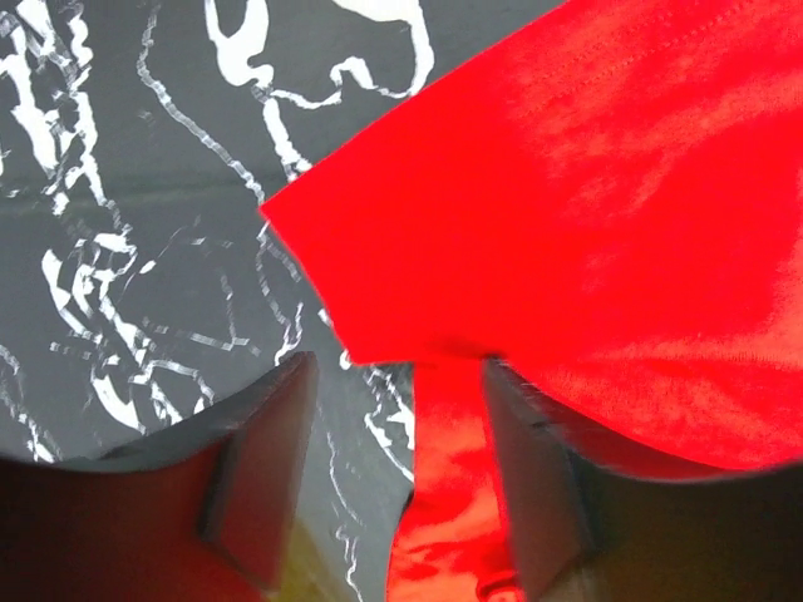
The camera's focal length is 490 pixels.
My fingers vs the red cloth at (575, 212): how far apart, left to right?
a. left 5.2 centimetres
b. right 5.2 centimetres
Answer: b. right 5.2 centimetres
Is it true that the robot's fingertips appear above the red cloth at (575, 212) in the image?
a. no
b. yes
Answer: a. no
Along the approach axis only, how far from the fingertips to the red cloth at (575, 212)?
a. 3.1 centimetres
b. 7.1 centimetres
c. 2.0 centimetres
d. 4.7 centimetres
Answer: a. 3.1 centimetres
